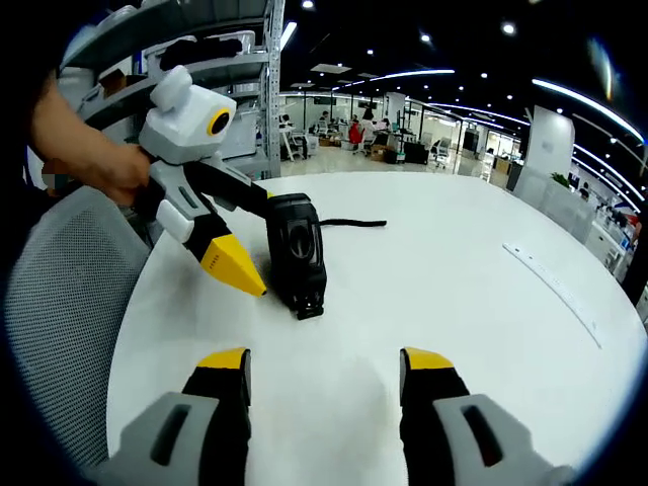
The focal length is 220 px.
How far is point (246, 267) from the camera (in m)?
0.14
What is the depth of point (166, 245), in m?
0.27
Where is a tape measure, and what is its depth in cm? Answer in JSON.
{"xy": [296, 253], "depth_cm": 17.6}
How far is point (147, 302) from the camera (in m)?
0.18
